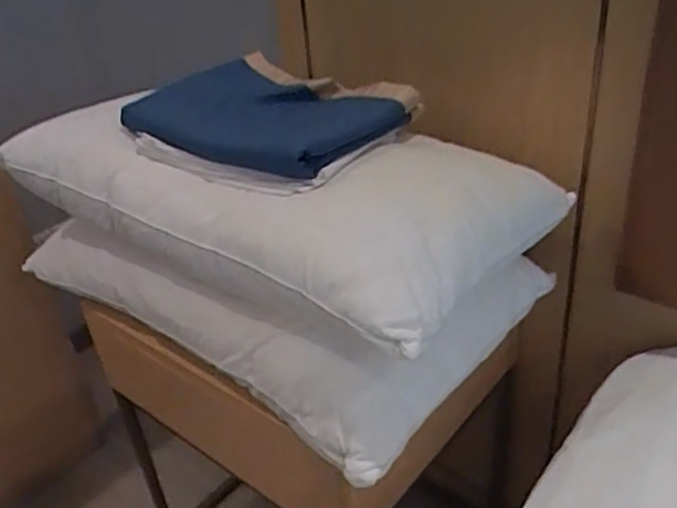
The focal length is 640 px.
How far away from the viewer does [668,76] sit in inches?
28.73

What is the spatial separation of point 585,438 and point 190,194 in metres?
0.55

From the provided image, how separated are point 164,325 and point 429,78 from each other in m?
0.65

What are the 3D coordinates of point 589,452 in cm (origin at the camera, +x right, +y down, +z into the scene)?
(27.9, 22.1, 72.7)

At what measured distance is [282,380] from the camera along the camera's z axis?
28.20 inches

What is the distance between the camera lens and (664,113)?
2.492 ft

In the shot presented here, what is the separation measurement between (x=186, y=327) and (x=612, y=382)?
0.55 m

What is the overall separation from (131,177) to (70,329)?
924 mm

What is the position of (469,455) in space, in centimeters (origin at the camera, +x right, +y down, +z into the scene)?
(22.7, 34.9, 112.4)

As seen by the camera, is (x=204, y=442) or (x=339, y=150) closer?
(x=339, y=150)

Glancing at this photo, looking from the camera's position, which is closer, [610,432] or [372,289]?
[372,289]

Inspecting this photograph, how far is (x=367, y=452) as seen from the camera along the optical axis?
2.085 ft

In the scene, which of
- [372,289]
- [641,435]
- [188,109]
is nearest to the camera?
[372,289]

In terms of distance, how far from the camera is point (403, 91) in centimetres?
84.4

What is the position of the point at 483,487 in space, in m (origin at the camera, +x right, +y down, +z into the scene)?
(0.263, 0.426, 1.182)

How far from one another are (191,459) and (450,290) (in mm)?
1102

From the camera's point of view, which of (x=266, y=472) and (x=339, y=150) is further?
(x=266, y=472)

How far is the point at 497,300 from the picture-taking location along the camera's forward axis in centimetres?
76.1

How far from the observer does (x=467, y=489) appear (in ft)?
3.88

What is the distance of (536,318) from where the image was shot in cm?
101.2

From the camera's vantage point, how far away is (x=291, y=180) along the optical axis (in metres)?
0.71

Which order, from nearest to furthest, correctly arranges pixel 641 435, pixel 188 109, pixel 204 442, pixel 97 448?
pixel 641 435 < pixel 188 109 < pixel 204 442 < pixel 97 448

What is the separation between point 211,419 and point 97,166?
37.6cm
